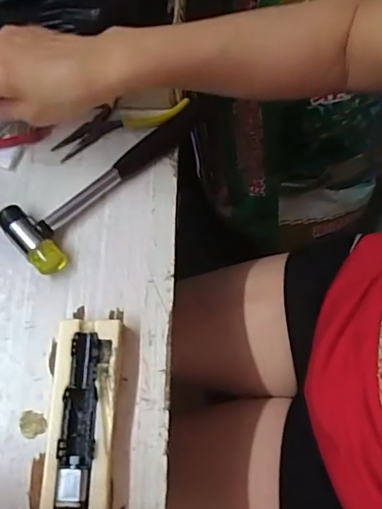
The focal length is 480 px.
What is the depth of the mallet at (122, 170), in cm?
40.8
